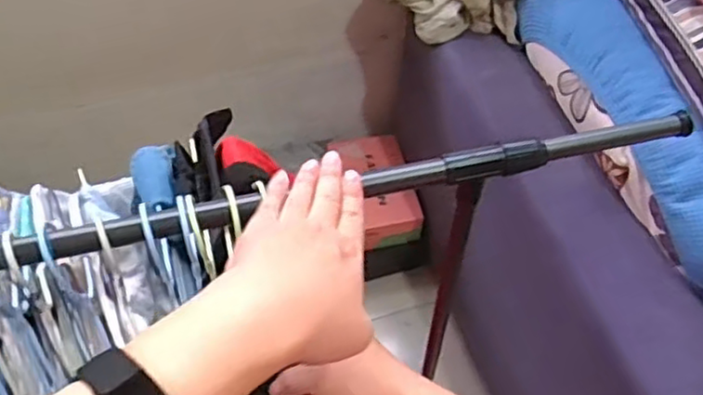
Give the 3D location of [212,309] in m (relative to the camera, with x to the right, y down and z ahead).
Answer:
(-0.072, 0.057, 0.352)

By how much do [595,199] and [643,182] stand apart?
7.9 centimetres

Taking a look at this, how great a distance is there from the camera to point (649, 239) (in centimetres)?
102.5

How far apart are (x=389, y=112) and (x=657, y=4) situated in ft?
2.669

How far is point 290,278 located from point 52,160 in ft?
4.438

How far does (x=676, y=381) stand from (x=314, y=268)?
73.4 cm

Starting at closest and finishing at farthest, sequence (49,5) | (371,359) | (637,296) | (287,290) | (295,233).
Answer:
(287,290) → (295,233) → (371,359) → (637,296) → (49,5)

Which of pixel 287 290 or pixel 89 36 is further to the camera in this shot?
pixel 89 36

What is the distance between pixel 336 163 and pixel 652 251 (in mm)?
698

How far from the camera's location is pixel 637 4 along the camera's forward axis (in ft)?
3.553

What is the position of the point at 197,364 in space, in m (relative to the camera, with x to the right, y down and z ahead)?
(-0.073, 0.079, 0.327)

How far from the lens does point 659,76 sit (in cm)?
106.1

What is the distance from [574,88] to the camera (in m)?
1.091

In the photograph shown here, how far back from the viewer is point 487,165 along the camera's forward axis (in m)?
0.533

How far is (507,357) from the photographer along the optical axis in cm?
138.0

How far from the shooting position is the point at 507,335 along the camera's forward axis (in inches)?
53.36

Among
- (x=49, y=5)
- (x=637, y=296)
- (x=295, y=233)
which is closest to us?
(x=295, y=233)

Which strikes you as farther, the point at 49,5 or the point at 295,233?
the point at 49,5

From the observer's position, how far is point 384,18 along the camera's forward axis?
5.115ft

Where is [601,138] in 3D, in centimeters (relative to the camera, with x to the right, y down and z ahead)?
(21.6, -5.2, 55.0)

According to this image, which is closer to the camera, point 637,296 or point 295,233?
point 295,233

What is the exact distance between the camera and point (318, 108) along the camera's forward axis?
1.720 m

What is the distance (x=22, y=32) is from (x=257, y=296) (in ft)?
4.231
